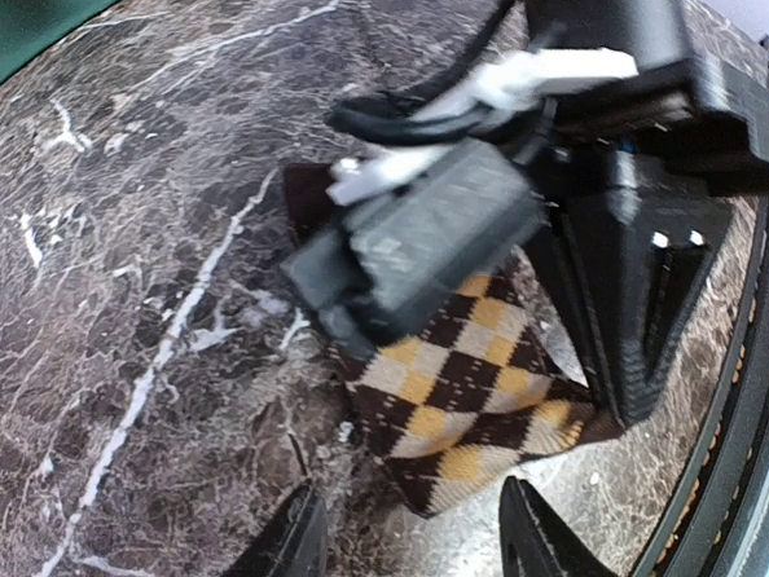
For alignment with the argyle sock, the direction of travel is right.
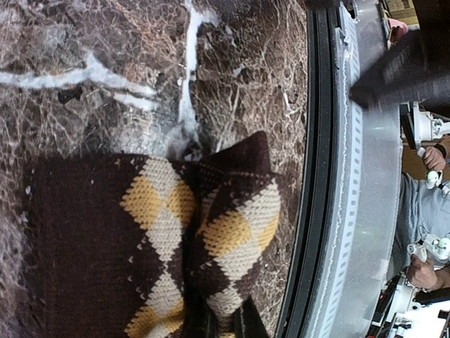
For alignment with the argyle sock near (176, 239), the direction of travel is left.
